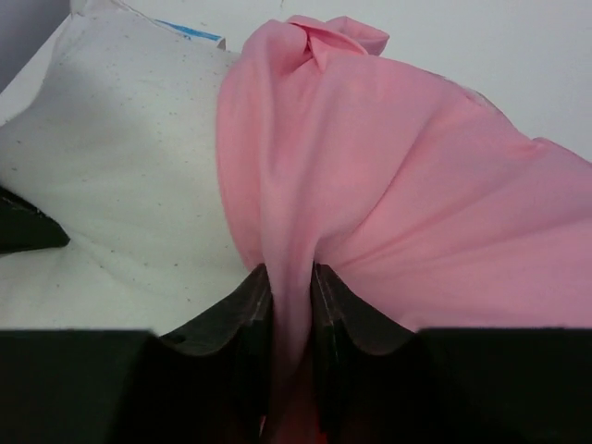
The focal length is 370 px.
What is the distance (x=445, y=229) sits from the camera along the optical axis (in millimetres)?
167

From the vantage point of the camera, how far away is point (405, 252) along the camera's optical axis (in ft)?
0.529

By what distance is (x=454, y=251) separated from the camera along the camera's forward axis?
0.165 m

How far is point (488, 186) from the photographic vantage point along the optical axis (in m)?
0.178

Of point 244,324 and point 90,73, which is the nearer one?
point 244,324

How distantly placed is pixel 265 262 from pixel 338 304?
4.9 cm

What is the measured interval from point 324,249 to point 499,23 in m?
0.341

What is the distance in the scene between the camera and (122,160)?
0.504 ft

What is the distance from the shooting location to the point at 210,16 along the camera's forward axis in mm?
378

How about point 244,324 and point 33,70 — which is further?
point 33,70

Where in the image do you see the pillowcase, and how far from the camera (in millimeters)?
(292,277), 134 millimeters

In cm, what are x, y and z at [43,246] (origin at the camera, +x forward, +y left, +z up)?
(16.3, 11.3, -1.2)

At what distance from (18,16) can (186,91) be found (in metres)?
0.359

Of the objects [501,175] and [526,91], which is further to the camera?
[526,91]

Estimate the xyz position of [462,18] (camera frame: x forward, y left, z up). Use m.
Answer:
(0.354, -0.165, 0.198)

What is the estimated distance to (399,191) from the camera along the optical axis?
16.7 centimetres

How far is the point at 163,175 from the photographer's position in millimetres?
154

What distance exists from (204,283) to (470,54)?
0.338 m
